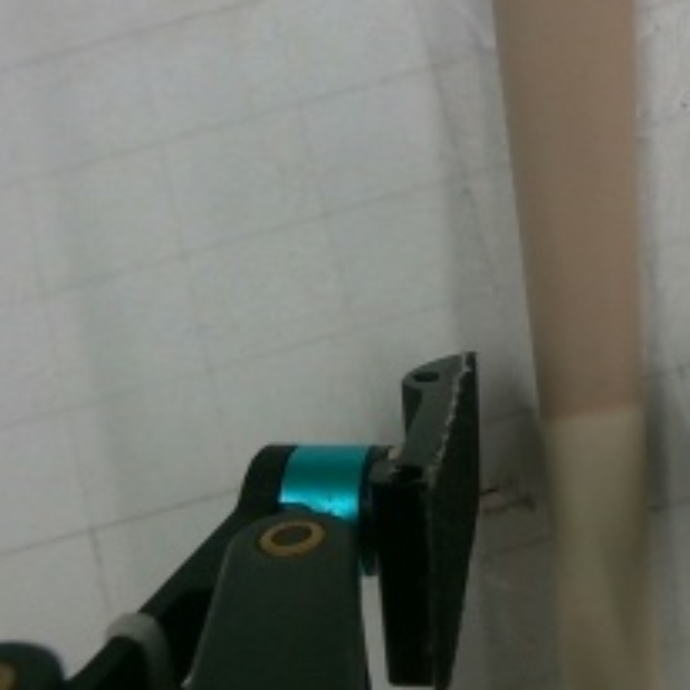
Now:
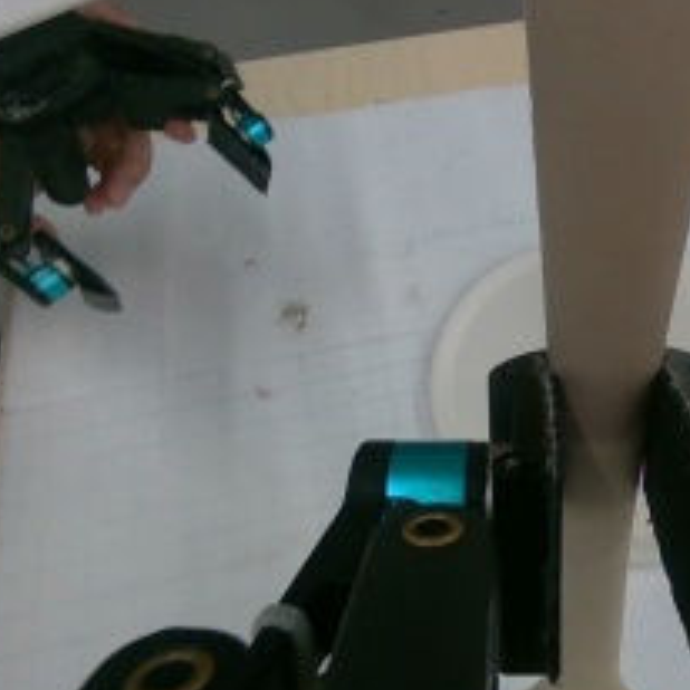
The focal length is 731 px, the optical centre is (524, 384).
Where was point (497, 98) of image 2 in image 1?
out of view
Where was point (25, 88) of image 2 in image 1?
out of view
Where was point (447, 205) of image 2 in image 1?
out of view
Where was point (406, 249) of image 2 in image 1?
out of view
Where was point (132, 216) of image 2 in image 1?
out of view
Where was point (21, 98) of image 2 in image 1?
out of view
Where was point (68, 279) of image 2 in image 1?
out of view
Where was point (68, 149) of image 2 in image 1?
out of view
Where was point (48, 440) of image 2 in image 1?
out of view
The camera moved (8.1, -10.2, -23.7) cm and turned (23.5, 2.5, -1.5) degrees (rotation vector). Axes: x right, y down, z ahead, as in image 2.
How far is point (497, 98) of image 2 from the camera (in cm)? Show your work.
Same point in image 1: out of view, so can't triangulate
Depth by eye ≈ 54.9 cm
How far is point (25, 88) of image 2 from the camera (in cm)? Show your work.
Same point in image 1: out of view, so can't triangulate
Depth by eye ≈ 30.9 cm
